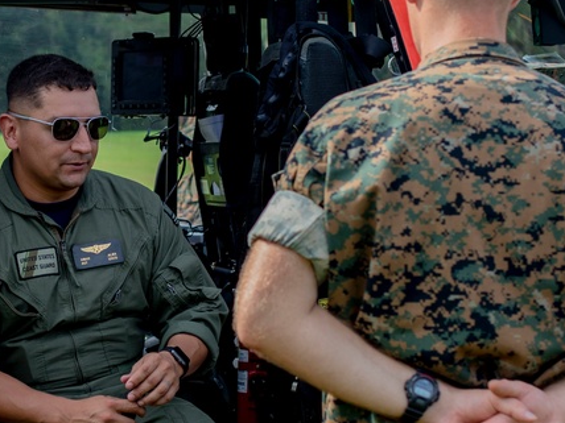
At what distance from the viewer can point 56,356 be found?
3.65m

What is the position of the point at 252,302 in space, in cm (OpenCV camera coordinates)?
(-5, 15, 219)

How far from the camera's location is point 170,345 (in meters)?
3.66

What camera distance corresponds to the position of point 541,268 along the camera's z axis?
2.23 m

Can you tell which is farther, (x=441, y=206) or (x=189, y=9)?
(x=189, y=9)

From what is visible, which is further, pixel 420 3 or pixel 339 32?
pixel 339 32

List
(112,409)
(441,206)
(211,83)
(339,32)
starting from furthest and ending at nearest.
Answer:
(211,83), (339,32), (112,409), (441,206)

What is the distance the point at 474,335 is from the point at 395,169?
297 millimetres

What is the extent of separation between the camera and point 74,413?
3.44 meters

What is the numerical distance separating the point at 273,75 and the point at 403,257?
191cm

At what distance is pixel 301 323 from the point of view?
7.17ft

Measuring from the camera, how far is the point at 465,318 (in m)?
2.21

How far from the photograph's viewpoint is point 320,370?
2.18 m

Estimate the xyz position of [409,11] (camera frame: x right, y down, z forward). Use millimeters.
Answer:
(225, -356, 2440)

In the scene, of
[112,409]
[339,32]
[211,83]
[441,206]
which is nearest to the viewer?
[441,206]

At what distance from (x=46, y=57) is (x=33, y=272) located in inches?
26.2

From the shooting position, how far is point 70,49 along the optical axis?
5.64 meters

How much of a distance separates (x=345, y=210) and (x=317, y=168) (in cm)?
9

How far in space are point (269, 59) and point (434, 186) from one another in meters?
2.15

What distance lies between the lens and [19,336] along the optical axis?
366 cm

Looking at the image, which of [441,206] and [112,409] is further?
[112,409]

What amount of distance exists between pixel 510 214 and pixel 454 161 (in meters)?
0.12

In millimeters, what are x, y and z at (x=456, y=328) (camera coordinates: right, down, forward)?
(280, 190, 2216)
